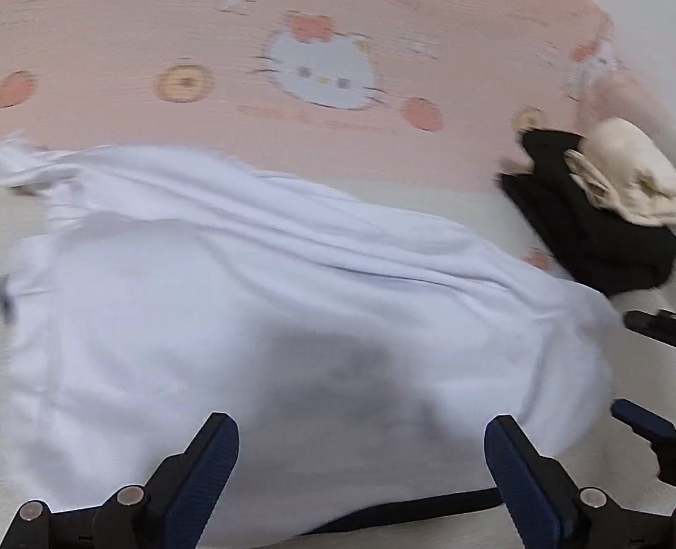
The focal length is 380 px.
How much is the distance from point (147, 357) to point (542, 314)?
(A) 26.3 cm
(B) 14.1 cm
(A) 26.3 cm
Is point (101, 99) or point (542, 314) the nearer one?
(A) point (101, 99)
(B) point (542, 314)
(B) point (542, 314)
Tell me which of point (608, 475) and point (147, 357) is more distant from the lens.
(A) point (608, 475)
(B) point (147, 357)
(A) point (608, 475)
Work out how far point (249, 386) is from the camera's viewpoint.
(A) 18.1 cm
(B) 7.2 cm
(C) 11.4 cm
(A) 18.1 cm
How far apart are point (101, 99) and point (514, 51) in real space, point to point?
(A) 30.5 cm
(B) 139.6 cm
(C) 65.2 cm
(C) 65.2 cm
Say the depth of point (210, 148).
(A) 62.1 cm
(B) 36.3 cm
(B) 36.3 cm
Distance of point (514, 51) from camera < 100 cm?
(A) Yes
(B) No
(A) Yes
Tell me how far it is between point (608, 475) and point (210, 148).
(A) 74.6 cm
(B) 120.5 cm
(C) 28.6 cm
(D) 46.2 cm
(D) 46.2 cm
